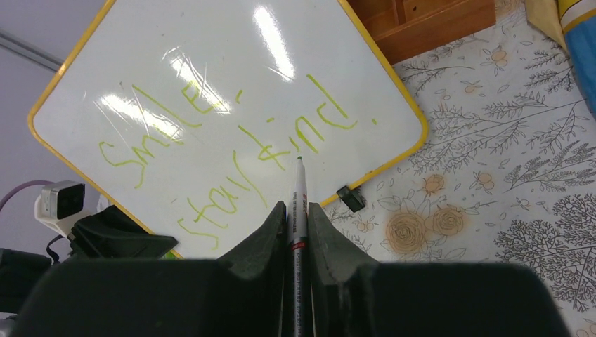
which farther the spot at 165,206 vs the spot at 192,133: The spot at 165,206.
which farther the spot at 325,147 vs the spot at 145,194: The spot at 145,194.
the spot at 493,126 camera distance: 28.5 cm.
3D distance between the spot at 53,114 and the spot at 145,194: 12.6 cm.
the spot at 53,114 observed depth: 32.3 cm.
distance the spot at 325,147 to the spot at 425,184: 10.7 cm.
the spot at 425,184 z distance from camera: 30.5 cm.
